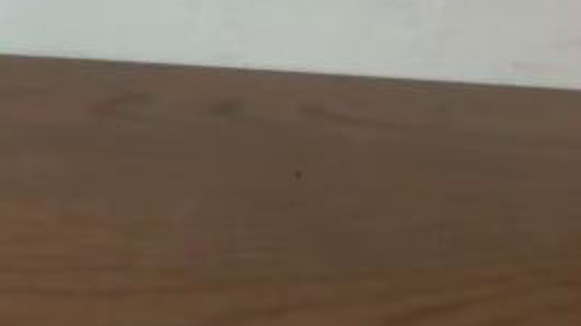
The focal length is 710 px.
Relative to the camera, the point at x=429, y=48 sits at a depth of 0.665 m.
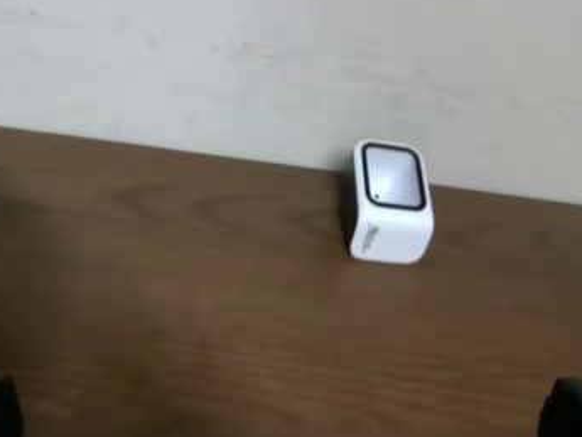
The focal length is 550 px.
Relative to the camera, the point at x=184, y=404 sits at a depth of 0.443 m.
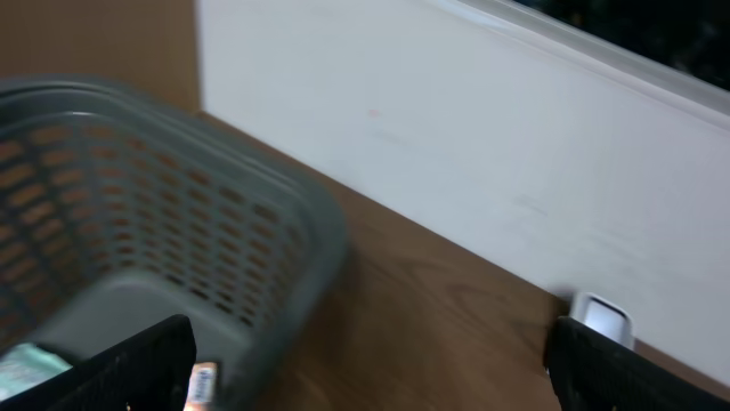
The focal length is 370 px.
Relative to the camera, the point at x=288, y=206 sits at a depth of 0.301 m.
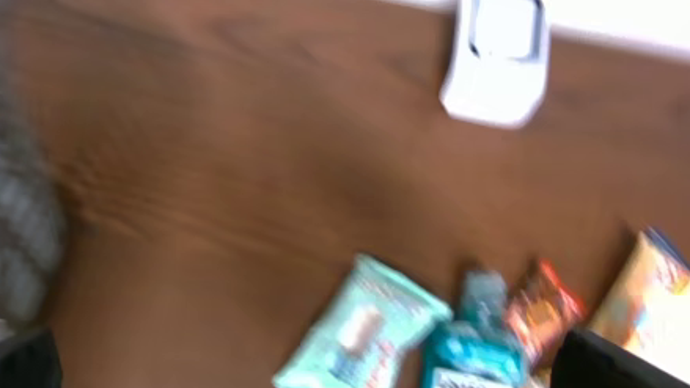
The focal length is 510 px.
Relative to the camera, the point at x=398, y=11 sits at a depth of 0.602 m.
